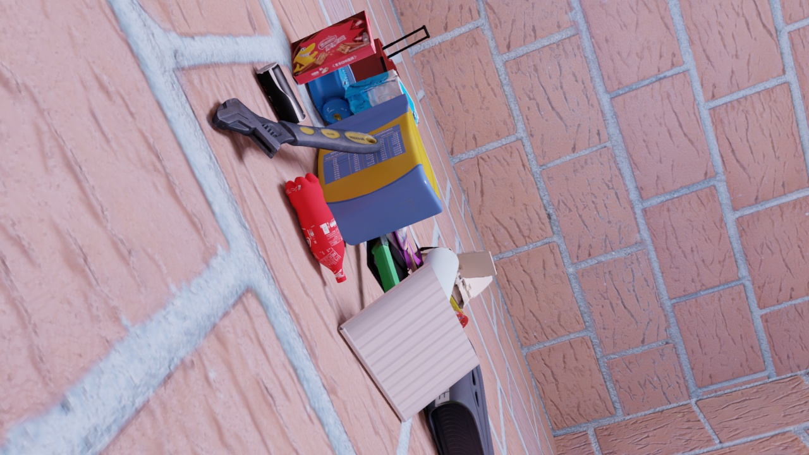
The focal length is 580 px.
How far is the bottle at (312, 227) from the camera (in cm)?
71.9
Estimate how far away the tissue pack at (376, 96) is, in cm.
96.8
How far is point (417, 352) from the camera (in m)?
0.79
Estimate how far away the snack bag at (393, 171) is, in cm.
86.3
